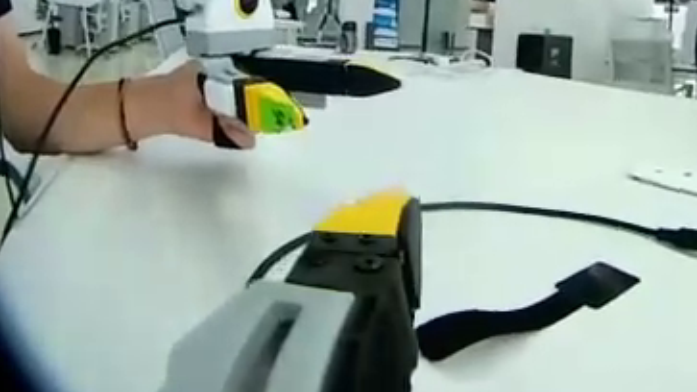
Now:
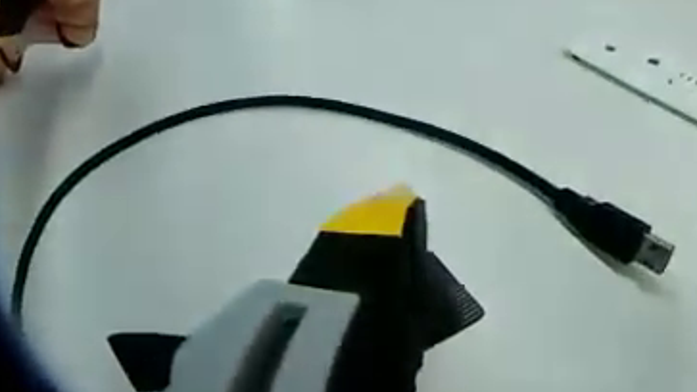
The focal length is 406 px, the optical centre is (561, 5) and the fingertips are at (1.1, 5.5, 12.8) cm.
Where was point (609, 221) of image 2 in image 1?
[690, 234]
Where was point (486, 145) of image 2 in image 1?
[607, 217]
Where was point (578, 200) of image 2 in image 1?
[668, 231]
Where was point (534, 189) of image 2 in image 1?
[641, 233]
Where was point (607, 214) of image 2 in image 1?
[688, 231]
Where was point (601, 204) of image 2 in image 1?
[680, 229]
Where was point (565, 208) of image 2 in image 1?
[663, 236]
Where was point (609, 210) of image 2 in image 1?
[689, 230]
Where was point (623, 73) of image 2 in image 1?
[672, 183]
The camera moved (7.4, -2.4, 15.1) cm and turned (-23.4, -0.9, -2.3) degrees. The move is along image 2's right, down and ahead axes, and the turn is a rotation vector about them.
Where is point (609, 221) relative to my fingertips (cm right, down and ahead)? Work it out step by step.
In image 1: (690, 234)
Lens distortion: too large to triangulate
Depth ≈ 13.3 cm
Right of the camera ≈ 1.7 cm
Down from the camera ≈ 7.9 cm
Offset = (right, down, depth) − fingertips = (1.7, 7.9, 13.3) − (1.1, 5.5, 12.8) = (0.6, 2.4, 0.5) cm
Would the fingertips close on that exact spot? no
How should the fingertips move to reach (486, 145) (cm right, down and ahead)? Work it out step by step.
In image 1: (607, 217)
Lens distortion: too large to triangulate
Depth ≈ 18.7 cm
Right of the camera ≈ -3.7 cm
Down from the camera ≈ 6.8 cm
Offset = (right, down, depth) − fingertips = (-3.7, 6.8, 18.7) − (1.1, 5.5, 12.8) = (-4.8, 1.3, 5.9) cm
Would the fingertips close on that exact spot? no
